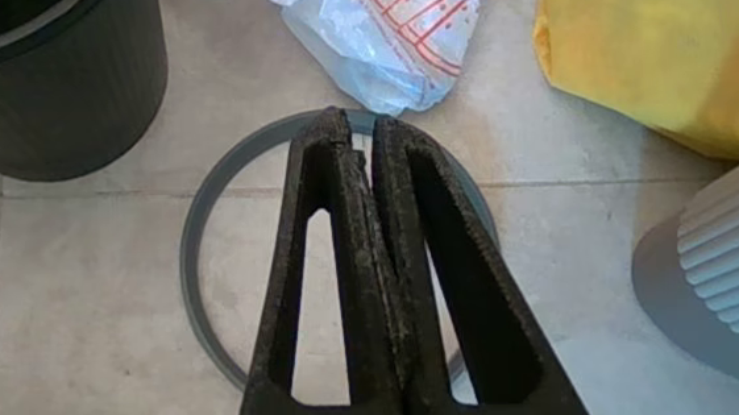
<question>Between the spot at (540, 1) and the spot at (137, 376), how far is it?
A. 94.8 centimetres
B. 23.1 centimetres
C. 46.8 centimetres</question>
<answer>C</answer>
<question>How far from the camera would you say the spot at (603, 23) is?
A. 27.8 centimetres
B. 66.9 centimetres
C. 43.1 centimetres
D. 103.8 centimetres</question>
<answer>B</answer>
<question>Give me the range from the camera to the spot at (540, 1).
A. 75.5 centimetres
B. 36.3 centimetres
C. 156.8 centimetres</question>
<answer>A</answer>
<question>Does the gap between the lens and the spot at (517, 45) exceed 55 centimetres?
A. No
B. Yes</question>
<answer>B</answer>
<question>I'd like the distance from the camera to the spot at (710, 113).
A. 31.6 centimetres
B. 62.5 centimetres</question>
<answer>B</answer>
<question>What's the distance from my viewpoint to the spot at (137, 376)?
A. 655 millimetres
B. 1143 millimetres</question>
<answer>A</answer>
